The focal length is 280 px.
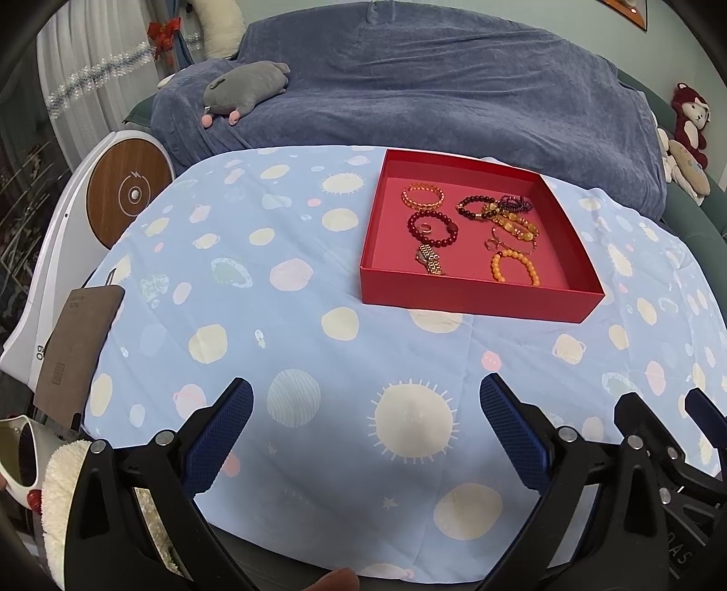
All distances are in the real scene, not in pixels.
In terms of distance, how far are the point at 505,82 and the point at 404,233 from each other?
1.127 meters

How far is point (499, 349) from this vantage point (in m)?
0.226

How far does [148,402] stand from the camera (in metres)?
0.195

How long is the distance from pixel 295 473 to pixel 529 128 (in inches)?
43.92

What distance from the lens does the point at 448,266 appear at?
0.288 meters

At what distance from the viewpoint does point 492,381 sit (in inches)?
3.69

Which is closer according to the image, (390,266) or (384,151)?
(390,266)

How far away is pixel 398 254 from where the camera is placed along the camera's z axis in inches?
11.72

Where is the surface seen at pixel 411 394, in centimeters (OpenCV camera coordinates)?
(3.7, 7.7, 20.7)

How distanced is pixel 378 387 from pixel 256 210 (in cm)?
29.4

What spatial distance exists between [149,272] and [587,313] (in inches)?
20.95

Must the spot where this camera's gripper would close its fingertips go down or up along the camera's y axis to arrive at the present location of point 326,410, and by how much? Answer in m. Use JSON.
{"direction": "down", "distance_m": 0.053}

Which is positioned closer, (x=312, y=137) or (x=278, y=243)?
(x=278, y=243)

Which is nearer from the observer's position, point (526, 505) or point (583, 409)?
point (526, 505)

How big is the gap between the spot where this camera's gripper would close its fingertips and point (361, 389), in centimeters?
8.9

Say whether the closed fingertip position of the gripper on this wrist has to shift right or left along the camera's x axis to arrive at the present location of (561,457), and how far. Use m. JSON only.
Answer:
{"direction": "right", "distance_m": 0.054}

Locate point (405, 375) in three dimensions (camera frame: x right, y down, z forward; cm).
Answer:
(3.3, 6.4, 21.7)

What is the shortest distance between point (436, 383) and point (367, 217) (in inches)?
8.54

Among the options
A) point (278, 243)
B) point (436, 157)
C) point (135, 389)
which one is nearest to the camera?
point (135, 389)

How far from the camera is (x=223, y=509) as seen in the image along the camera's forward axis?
147 mm

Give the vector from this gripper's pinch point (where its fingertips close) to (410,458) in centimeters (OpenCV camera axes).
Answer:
(3.4, 8.3, 4.6)

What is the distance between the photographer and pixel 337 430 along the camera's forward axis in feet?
0.626

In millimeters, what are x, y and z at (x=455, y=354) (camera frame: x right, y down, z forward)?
(78, 50, 226)

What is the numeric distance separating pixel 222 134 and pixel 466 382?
3.671 feet

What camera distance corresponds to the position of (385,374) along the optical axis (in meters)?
0.218

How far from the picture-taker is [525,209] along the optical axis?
0.347 metres

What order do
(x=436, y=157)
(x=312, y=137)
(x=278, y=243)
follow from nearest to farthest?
(x=278, y=243) → (x=436, y=157) → (x=312, y=137)
